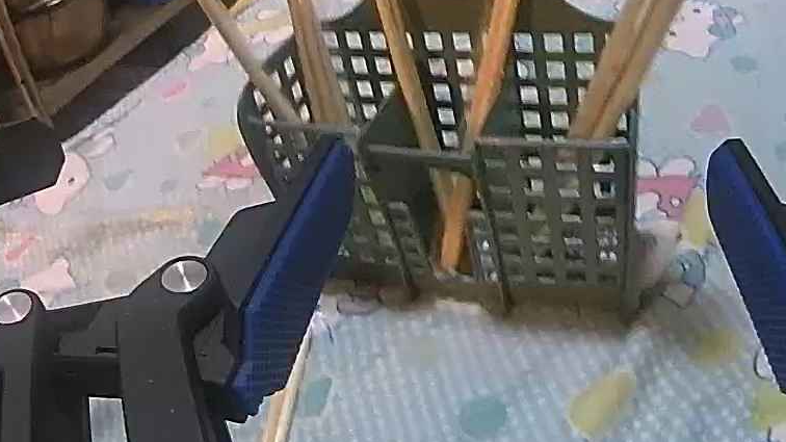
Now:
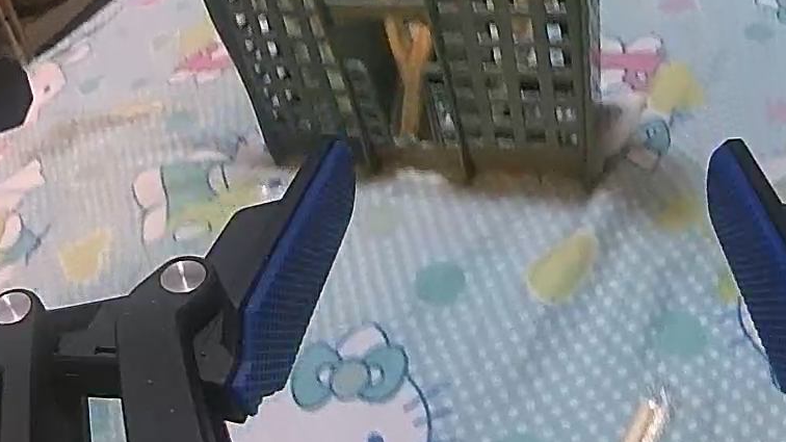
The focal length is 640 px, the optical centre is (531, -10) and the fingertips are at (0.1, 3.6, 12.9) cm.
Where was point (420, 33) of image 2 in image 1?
[464, 183]
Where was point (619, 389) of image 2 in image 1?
out of view
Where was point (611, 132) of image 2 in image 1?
[647, 262]
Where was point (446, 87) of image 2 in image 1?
[489, 232]
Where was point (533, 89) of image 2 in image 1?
[576, 236]
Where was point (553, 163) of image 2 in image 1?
[592, 298]
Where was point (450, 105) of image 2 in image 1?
[493, 247]
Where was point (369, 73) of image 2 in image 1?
[410, 210]
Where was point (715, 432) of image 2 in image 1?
out of view
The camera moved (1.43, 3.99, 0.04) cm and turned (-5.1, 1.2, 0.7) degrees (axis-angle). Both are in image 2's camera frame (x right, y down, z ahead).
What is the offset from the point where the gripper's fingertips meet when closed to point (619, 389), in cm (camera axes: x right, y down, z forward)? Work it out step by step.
In image 1: out of view, so can't triangulate
Depth ≈ 19.3 cm
Right of the camera ≈ 3.1 cm
Down from the camera ≈ 14.1 cm
From the fingertips = (right, down, depth) - fingertips = (3.1, 14.1, 19.3) - (0.1, 3.6, 12.9) = (3.0, 10.5, 6.4) cm
Is that point where the fingertips would close? no
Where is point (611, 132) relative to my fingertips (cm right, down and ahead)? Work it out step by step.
In image 1: (647, 262)
Lens distortion: too large to triangulate
Depth ≈ 31.3 cm
Right of the camera ≈ 4.0 cm
Down from the camera ≈ 7.1 cm
From the fingertips = (right, down, depth) - fingertips = (4.0, 7.1, 31.3) - (0.1, 3.6, 12.9) = (3.9, 3.5, 18.4) cm
Is that point where the fingertips would close? no
